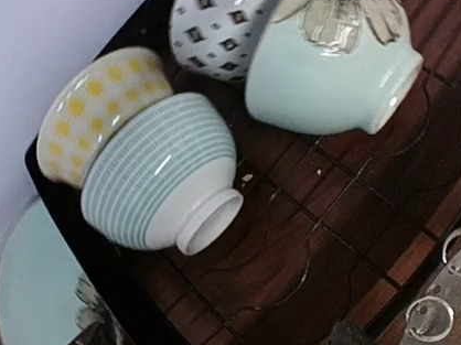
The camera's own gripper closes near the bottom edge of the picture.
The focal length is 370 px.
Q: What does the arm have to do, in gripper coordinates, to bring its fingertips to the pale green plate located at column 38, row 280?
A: left 0.186 m, down 0.167 m, forward 0.179 m
